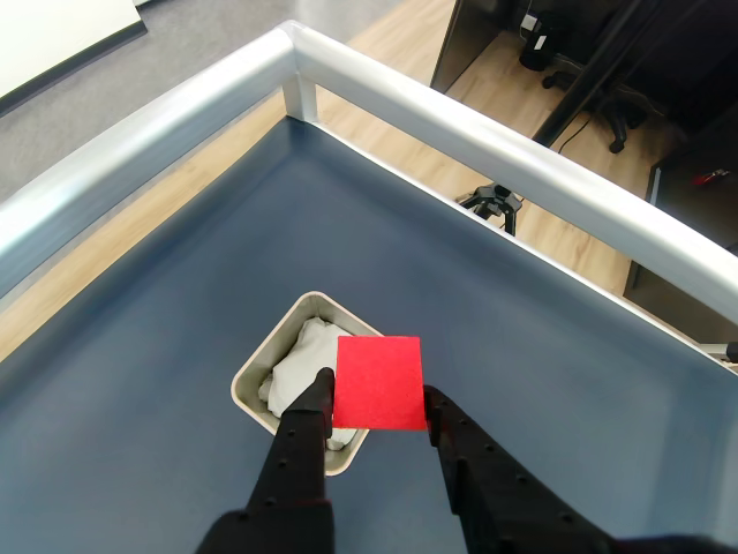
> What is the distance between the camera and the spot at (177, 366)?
The depth is 11.0 inches.
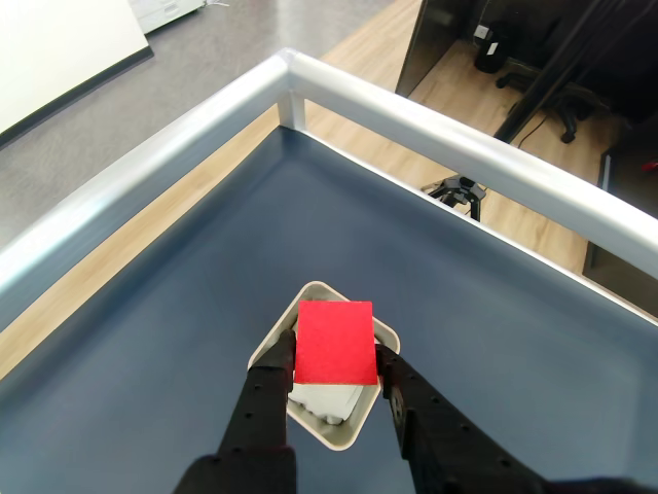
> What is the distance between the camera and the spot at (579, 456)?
The depth is 9.2 inches.
